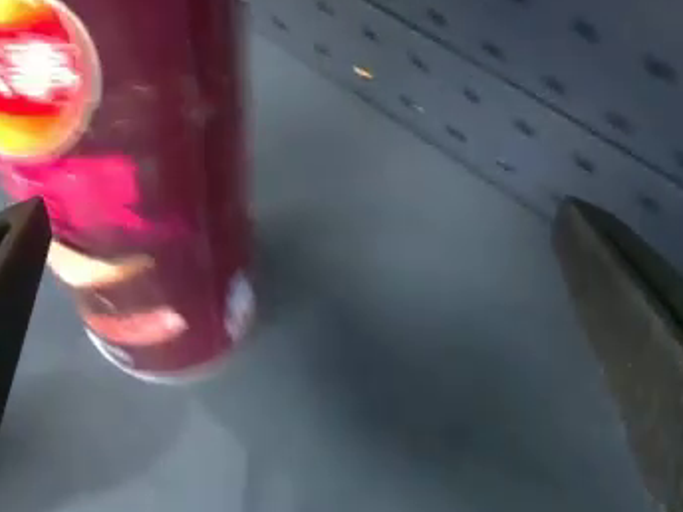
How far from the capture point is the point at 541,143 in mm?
267

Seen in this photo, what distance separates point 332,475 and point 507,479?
0.195 ft

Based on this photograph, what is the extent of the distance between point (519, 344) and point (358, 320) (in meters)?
0.06

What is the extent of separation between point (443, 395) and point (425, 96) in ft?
0.41

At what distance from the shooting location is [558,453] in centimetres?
24.1

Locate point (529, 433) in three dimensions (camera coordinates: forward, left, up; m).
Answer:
(0.243, -0.064, -0.063)

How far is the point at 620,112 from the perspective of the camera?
0.24 metres

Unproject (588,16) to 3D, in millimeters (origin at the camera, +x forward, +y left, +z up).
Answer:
(223, -78, 77)

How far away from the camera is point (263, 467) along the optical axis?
223 millimetres

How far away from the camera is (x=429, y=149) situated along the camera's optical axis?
0.30 meters

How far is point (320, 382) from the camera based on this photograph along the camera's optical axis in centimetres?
24.0

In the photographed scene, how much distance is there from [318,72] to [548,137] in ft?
0.37

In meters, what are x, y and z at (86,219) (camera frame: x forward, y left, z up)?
(0.133, 0.054, 0.008)

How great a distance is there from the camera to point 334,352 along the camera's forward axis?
0.25m

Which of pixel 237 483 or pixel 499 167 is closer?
pixel 237 483

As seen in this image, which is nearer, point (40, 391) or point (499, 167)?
point (40, 391)

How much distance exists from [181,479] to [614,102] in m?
0.20

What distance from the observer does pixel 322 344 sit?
0.812 feet

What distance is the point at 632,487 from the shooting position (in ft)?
0.78

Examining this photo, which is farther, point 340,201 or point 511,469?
point 340,201

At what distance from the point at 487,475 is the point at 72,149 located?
181 millimetres
